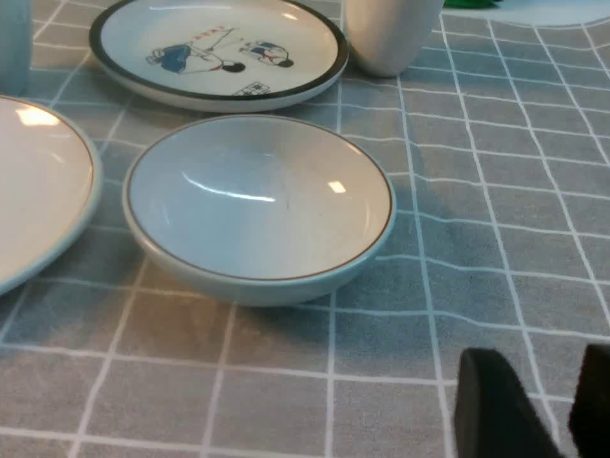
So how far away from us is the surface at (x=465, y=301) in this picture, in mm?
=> About 293 millimeters
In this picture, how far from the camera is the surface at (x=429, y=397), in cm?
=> About 24.9 centimeters
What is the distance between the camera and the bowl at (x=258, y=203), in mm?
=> About 324 millimeters
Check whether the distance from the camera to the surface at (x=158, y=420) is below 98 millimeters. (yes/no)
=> No
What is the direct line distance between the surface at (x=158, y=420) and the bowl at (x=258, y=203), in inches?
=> About 5.2 inches
